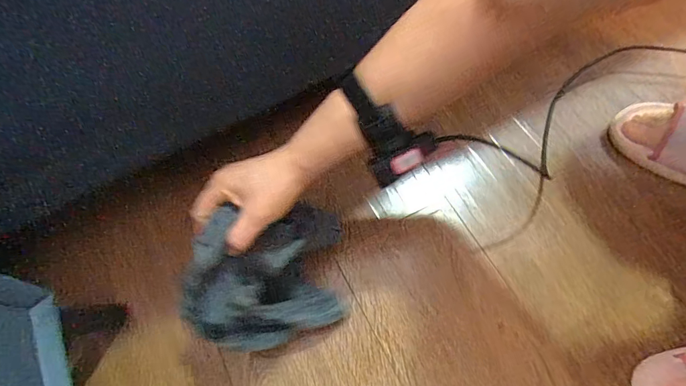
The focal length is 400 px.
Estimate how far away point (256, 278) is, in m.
0.40
